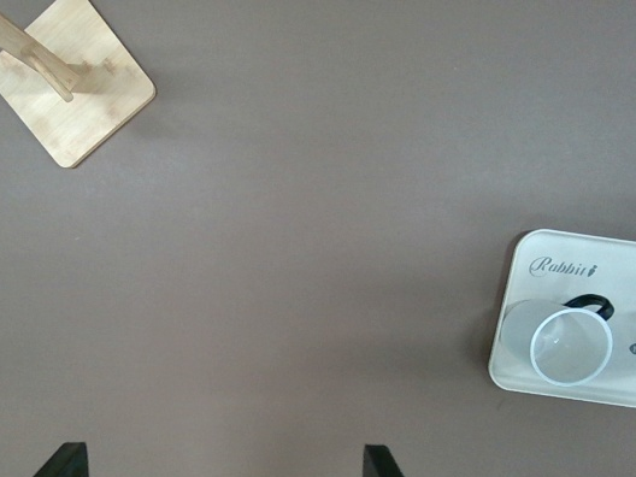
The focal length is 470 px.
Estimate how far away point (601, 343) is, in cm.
54.7
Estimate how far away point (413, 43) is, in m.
0.58
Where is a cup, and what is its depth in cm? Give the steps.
Pixel: (565, 340)
Edges: (557, 304), (557, 384)
Size in pixels = 384 − 304 = 80 px
True size ≈ 9.7 cm
Distance from the camera = focal length × true size ÷ size in pixels = 470 × 9.7 ÷ 80 = 57.0 cm
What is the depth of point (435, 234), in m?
0.61
